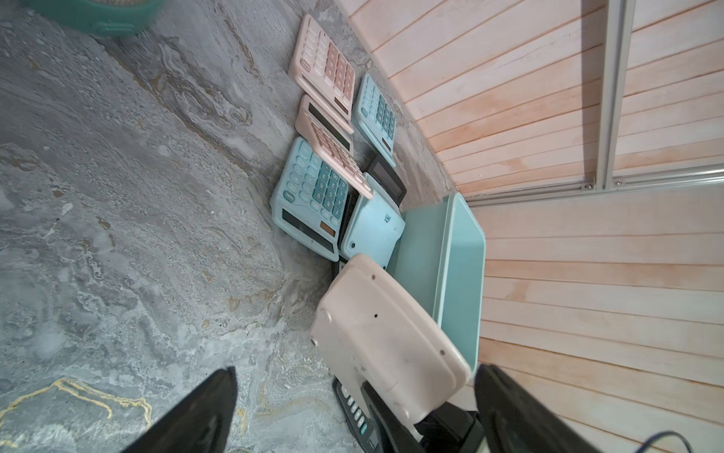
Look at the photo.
Operator: distance from fingertips to the blue calculator at (310,191) in inches? Tell me briefly.
Robot: 11 in in a straight line.
